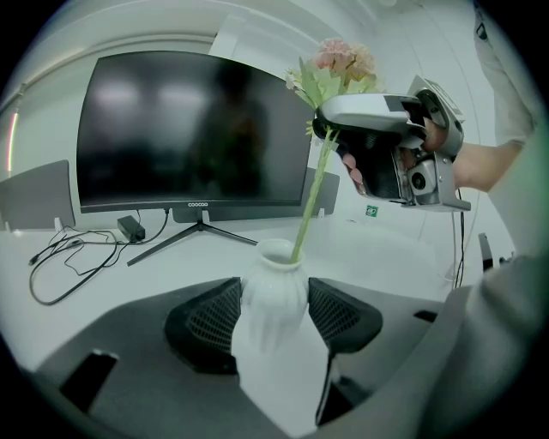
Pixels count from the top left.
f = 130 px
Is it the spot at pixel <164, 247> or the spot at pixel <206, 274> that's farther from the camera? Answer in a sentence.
Looking at the spot at pixel <164, 247> and the spot at pixel <206, 274>, the one further back is the spot at pixel <164, 247>.
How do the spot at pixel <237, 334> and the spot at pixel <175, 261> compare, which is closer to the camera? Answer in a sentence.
Out of the spot at pixel <237, 334> and the spot at pixel <175, 261>, closest to the camera is the spot at pixel <237, 334>.
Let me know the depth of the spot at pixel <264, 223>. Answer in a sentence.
The distance between the lens and the spot at pixel <264, 223> is 48.9 centimeters.
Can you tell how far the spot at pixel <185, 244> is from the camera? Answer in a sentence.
The estimated depth of the spot at pixel <185, 244> from the camera is 28.3 centimeters.
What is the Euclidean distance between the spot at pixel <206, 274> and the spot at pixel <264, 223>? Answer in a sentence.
The spot at pixel <206, 274> and the spot at pixel <264, 223> sit about 30.3 centimeters from each other.
